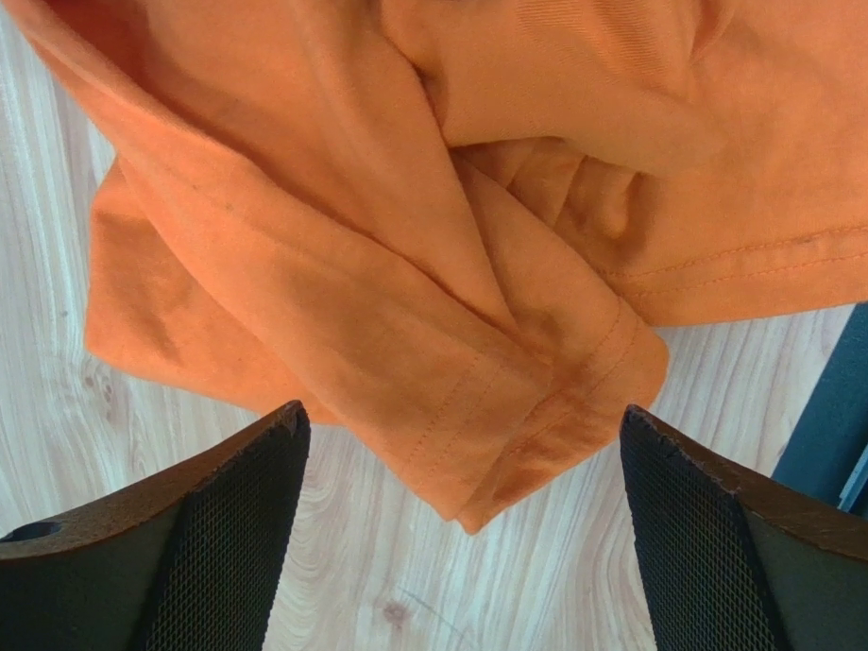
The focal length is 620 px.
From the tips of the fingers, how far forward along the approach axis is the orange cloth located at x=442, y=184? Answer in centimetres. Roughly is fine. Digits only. 4
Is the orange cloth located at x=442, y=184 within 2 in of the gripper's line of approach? Yes.
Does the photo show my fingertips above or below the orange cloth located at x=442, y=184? Below.
